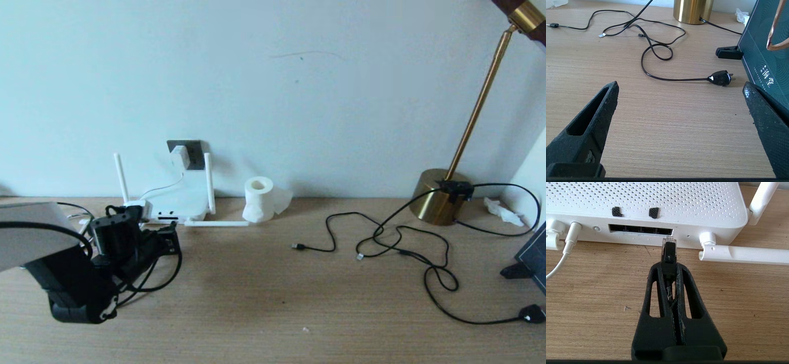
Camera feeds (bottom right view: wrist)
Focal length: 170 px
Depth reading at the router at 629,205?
142 mm
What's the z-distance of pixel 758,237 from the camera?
201 mm
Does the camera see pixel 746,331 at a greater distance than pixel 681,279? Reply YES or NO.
YES
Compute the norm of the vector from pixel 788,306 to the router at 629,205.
176 mm
